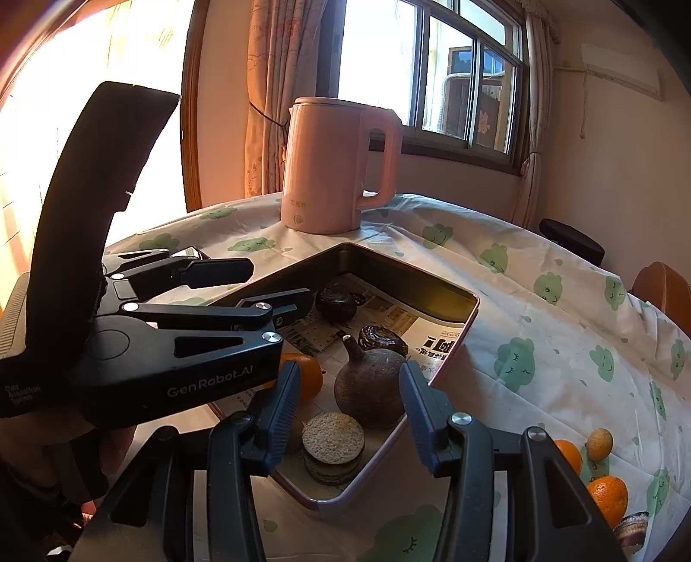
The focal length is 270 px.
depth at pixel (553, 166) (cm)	159.1
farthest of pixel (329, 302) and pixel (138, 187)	pixel (138, 187)
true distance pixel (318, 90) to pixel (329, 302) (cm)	106.9
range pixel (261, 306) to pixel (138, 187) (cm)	108.0
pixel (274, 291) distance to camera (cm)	21.8
